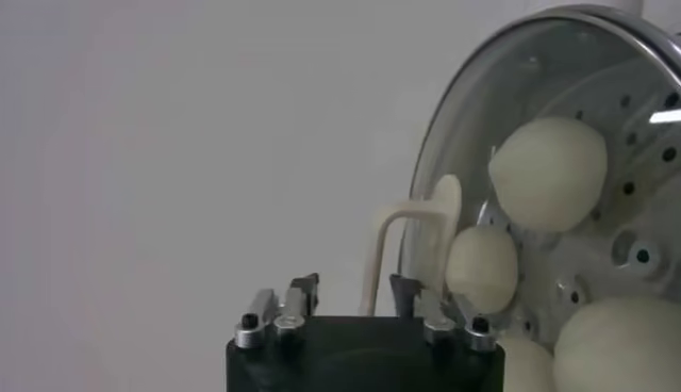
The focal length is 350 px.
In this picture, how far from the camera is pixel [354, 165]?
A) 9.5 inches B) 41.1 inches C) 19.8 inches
C
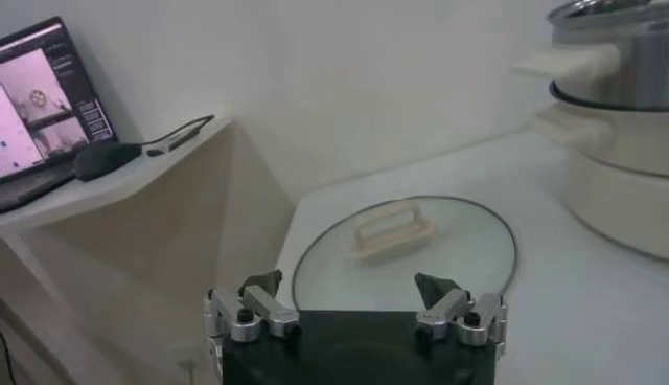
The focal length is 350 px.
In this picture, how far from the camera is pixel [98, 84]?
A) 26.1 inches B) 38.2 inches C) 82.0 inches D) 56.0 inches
A
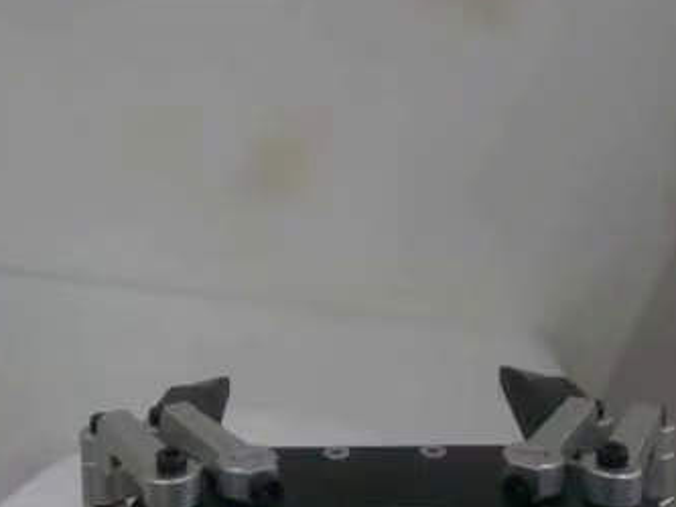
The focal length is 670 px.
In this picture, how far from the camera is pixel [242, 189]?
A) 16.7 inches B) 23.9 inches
B
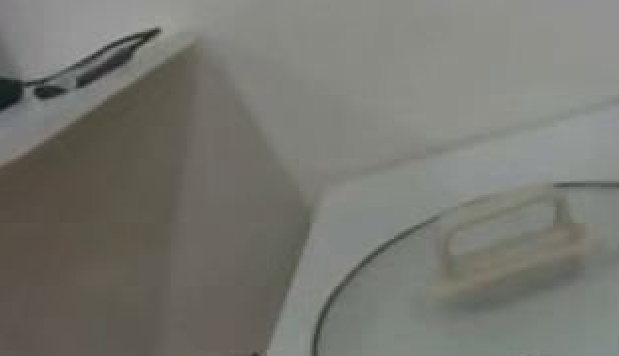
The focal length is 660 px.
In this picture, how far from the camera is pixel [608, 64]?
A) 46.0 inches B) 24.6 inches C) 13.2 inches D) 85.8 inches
B
